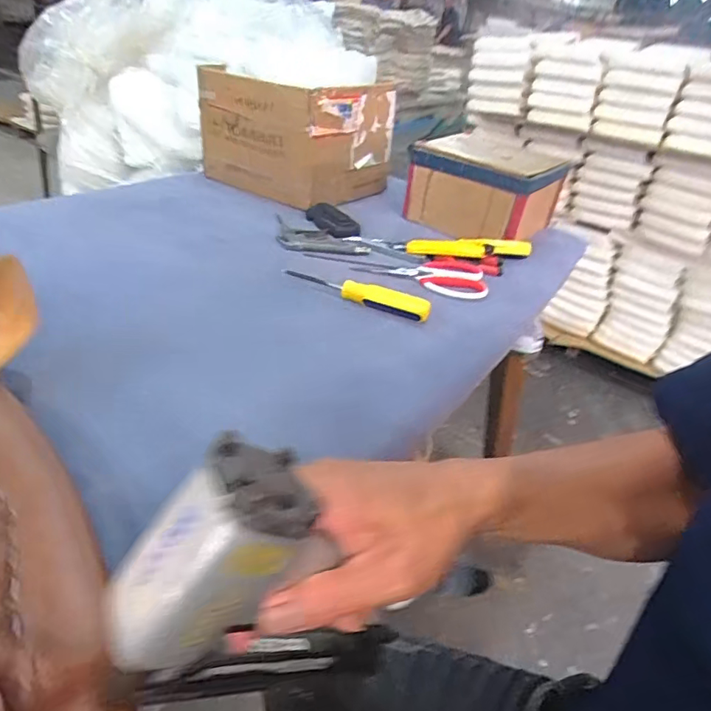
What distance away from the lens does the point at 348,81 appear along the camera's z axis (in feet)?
6.300

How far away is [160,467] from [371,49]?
5.887 feet

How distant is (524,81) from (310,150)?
1025 millimetres

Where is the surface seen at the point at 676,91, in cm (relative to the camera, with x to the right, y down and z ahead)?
(86.1, -70.7, 138.7)

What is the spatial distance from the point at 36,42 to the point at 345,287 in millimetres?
1412

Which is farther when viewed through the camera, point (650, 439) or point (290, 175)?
point (290, 175)

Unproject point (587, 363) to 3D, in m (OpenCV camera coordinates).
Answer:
(0.869, 0.032, 1.944)

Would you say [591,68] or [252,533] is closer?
[252,533]

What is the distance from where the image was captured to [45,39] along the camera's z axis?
1444 mm

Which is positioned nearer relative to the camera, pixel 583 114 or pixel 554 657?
pixel 554 657

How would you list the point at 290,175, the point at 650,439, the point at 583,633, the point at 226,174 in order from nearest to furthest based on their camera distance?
the point at 650,439
the point at 290,175
the point at 226,174
the point at 583,633

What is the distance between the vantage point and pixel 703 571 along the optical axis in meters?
0.281

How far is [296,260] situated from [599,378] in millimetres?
1529

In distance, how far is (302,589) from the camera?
0.754 feet

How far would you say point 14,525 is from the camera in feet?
0.975

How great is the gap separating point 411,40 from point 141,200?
4.816 feet

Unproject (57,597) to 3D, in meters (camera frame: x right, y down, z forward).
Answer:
(-0.158, 0.128, 0.273)

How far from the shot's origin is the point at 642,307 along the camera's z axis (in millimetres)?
1718

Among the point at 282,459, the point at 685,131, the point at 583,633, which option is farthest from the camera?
the point at 685,131

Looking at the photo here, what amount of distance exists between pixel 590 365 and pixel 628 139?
0.807 m

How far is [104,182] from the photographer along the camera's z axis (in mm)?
1734

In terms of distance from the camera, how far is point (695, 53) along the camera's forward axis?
1331 mm

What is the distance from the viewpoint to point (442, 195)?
2.952 feet
